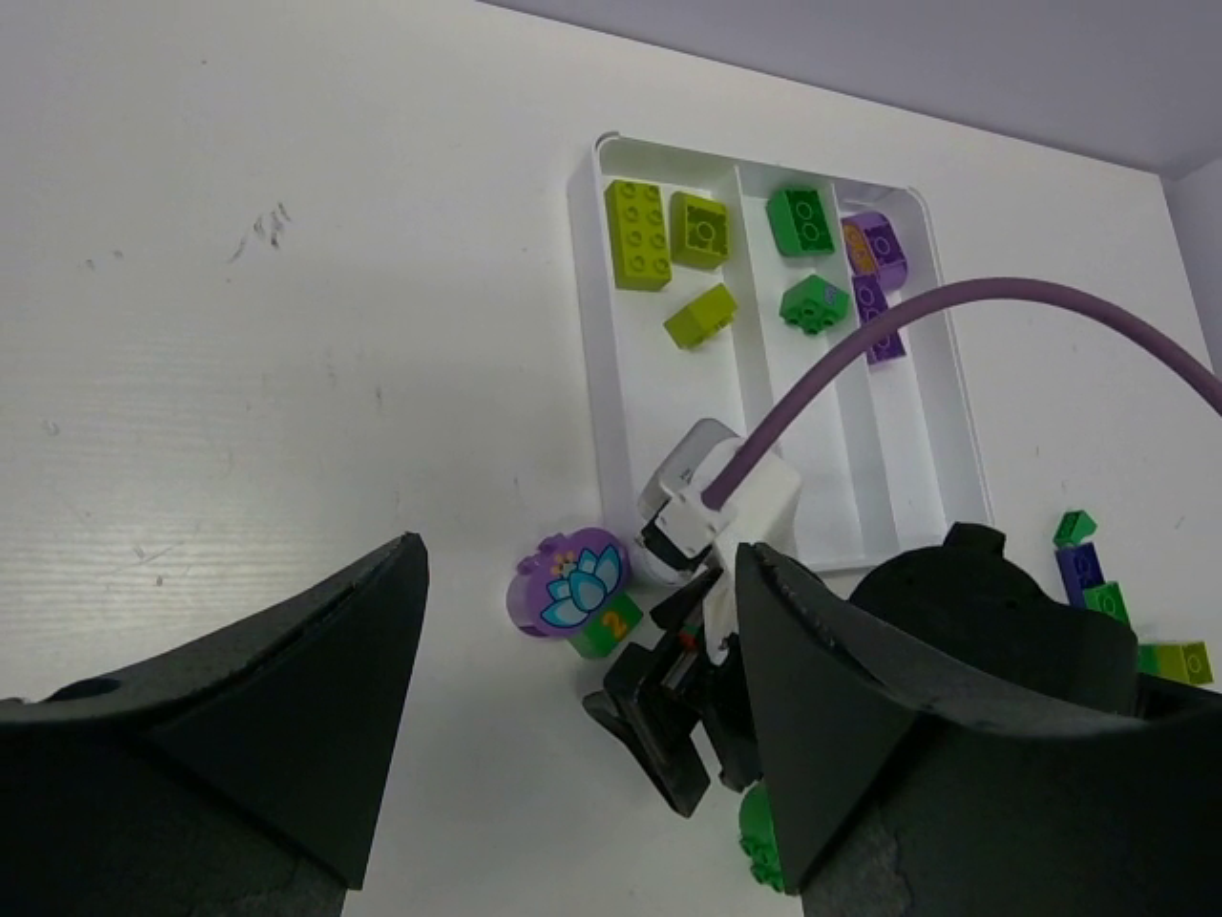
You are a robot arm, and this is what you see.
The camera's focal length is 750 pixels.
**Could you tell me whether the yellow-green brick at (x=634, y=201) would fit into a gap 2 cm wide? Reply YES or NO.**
NO

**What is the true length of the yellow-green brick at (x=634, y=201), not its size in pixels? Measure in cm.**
6.7 cm

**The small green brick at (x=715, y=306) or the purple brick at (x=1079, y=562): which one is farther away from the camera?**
the purple brick

